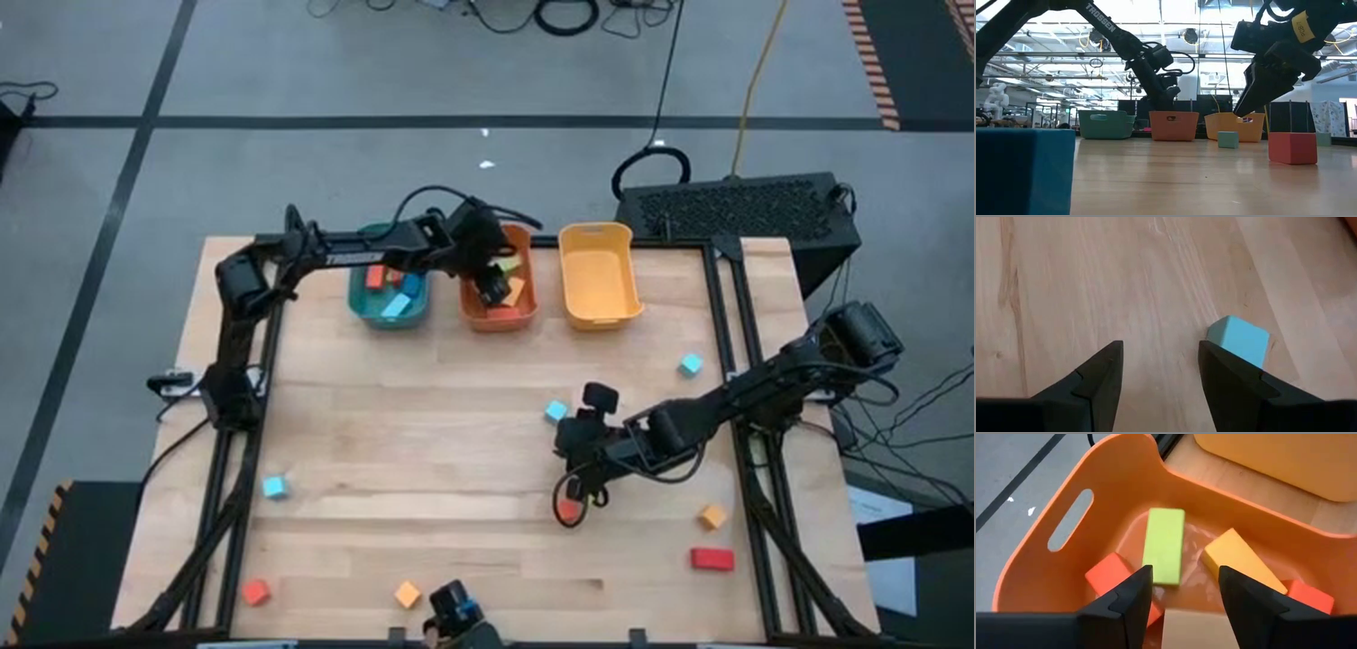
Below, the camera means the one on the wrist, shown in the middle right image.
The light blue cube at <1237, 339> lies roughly 6.3 cm from the fingertips.
